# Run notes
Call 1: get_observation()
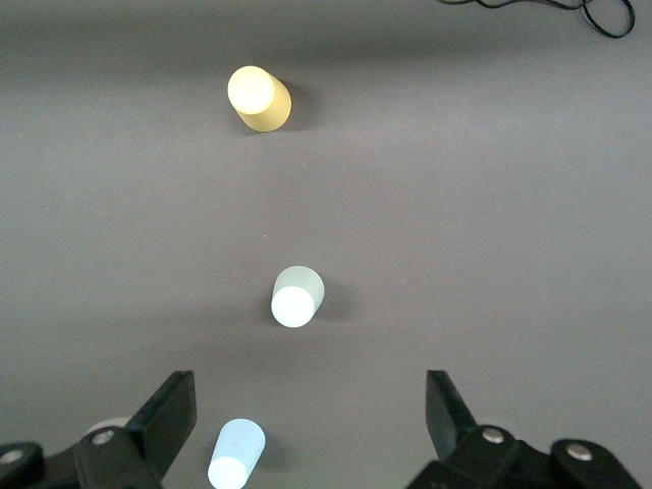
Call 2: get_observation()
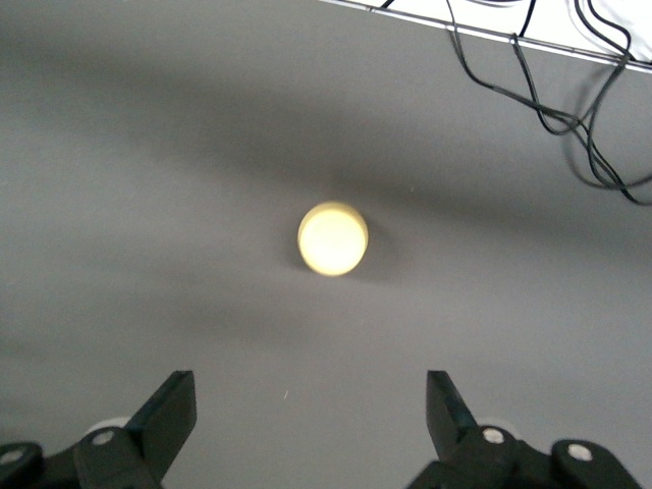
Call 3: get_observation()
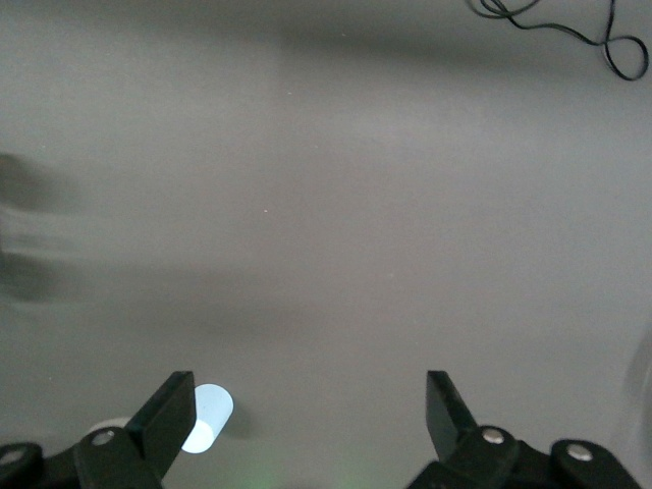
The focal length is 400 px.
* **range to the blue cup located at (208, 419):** 57.9cm.
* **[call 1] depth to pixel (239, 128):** 56.6cm.
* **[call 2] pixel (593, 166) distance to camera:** 42.9cm.
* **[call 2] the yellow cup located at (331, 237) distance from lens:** 34.8cm.
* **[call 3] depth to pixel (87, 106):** 56.0cm.
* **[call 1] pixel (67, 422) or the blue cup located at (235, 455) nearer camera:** The blue cup located at (235, 455).
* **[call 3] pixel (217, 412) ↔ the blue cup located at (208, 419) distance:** 3.2cm.
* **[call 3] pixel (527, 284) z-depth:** 62.3cm.
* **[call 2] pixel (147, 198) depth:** 43.1cm.
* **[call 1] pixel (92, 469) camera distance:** 9.2cm.
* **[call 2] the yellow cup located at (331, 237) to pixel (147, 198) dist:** 22.3cm.
